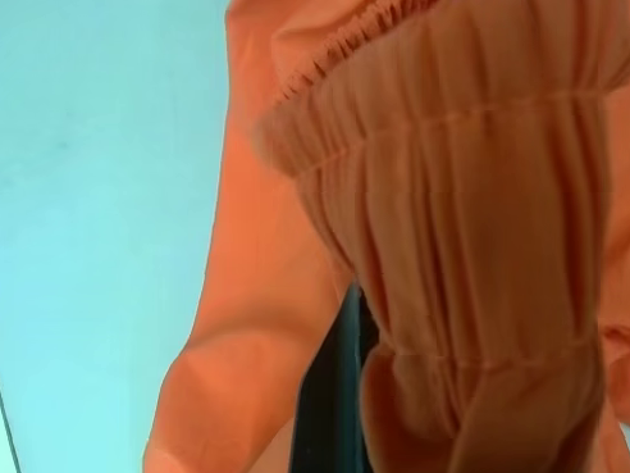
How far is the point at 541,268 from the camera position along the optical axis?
0.222 ft

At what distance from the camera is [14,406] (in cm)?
23.7

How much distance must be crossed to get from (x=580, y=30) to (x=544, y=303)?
0.040 m

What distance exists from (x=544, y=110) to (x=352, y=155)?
0.029 meters

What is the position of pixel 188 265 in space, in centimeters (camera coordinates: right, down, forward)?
(-5.2, 1.2, 21.5)

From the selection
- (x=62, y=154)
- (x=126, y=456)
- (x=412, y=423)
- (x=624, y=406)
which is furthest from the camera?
(x=62, y=154)

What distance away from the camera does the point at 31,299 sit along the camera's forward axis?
0.807ft

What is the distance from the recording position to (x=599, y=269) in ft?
0.226

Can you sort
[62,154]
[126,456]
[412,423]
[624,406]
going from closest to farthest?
[412,423] < [624,406] < [126,456] < [62,154]

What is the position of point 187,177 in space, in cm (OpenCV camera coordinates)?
(-5.5, -2.5, 22.5)

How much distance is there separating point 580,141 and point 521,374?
0.111 feet

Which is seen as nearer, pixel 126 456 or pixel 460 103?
pixel 460 103

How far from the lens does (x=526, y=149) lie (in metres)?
0.069

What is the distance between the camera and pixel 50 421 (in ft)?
0.745

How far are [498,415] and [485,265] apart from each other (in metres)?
0.020

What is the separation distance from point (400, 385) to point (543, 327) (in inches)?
0.83

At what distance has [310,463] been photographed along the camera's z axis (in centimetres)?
6.6

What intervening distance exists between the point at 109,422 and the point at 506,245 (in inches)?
7.89

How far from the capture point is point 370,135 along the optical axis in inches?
3.09

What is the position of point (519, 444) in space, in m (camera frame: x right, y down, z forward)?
(0.027, 0.027, 0.063)

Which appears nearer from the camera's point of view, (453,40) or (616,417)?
(453,40)

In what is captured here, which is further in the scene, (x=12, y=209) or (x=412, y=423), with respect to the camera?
(x=12, y=209)

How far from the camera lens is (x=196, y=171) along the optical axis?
0.734 feet
